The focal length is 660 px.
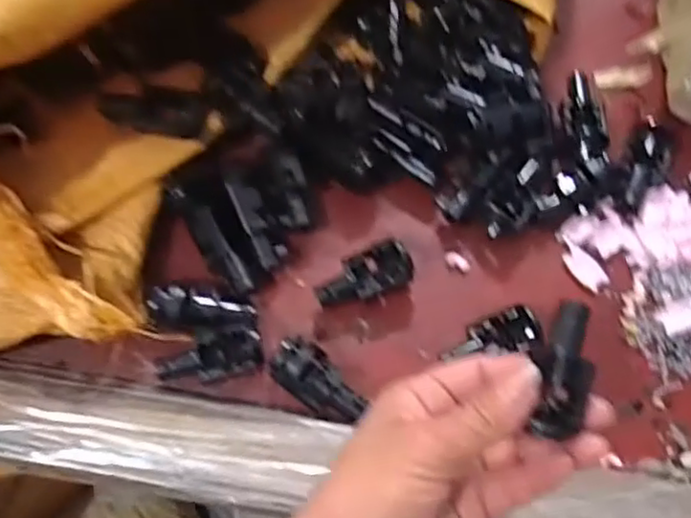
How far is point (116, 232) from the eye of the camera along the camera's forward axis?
13.86 inches

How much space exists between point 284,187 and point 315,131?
1.55 inches

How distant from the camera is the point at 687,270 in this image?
35.8cm

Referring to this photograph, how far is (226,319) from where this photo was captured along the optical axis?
0.347 m

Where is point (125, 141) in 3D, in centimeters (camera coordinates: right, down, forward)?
(-12.1, -6.5, 36.9)

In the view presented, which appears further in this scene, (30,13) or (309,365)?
(309,365)

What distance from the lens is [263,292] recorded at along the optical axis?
1.202ft

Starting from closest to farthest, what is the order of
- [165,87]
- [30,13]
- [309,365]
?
[30,13] < [309,365] < [165,87]

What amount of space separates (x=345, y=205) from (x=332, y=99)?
0.203 ft

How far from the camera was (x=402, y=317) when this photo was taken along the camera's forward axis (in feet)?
1.193

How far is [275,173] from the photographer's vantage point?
37.2cm

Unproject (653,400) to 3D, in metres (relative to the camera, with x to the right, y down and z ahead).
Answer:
(0.161, 0.074, 0.341)

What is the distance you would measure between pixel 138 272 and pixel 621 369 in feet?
0.862

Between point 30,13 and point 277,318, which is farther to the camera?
point 277,318

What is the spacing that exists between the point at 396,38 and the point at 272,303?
0.570 ft

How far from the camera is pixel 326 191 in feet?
1.277

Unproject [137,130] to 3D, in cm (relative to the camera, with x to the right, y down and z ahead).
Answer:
(-11.5, -7.1, 37.0)

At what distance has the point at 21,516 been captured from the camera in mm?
792

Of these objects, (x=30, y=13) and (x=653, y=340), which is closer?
(x=30, y=13)

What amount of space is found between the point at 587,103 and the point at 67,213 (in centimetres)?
30.4

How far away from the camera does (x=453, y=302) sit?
1.199 feet

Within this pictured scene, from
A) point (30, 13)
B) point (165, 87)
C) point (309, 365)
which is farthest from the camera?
point (165, 87)

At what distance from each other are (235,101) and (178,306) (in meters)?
0.121
